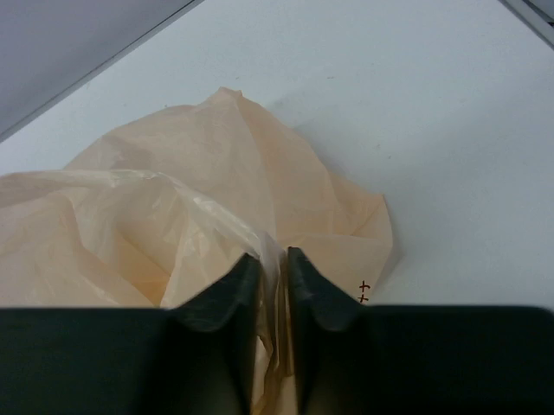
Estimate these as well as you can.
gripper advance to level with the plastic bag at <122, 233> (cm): 7.9
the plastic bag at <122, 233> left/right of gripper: left
